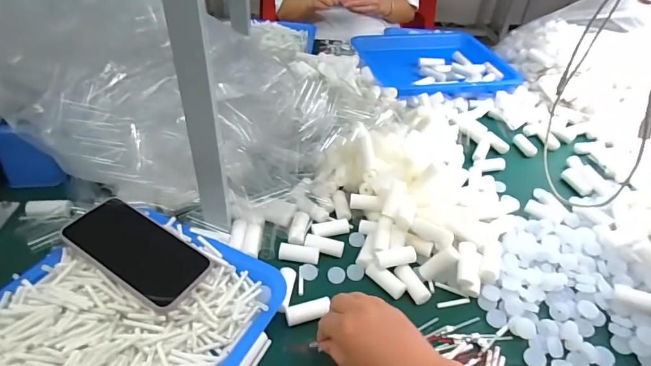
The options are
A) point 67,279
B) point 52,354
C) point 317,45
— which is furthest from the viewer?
point 317,45

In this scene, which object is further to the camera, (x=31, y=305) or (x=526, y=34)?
(x=526, y=34)

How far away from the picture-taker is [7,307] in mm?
384

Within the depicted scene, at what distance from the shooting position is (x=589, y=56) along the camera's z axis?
816mm

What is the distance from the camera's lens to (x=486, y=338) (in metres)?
0.428

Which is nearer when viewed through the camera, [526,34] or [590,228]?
[590,228]

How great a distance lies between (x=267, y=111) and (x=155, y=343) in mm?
372

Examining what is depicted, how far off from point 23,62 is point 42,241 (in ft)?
0.733

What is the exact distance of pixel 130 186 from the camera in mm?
559

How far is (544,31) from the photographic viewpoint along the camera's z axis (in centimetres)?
86.5

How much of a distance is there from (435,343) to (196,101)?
1.175 feet

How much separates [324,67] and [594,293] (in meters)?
0.578

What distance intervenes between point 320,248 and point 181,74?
26.5cm

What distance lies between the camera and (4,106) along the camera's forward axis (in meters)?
0.498

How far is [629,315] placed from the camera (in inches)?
17.94

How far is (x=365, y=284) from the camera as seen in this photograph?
0.488m

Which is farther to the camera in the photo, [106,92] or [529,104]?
[529,104]

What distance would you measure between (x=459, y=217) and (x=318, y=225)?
18.6 centimetres

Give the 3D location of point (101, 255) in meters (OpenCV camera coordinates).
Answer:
(-0.374, 0.121, 0.660)

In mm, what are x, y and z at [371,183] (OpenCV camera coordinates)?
(66, 0, 566)

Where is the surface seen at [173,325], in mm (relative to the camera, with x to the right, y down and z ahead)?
(-156, 147, 405)

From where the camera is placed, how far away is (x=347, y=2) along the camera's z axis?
1113 mm

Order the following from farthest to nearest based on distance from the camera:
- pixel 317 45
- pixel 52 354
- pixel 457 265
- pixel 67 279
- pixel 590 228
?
1. pixel 317 45
2. pixel 590 228
3. pixel 457 265
4. pixel 67 279
5. pixel 52 354
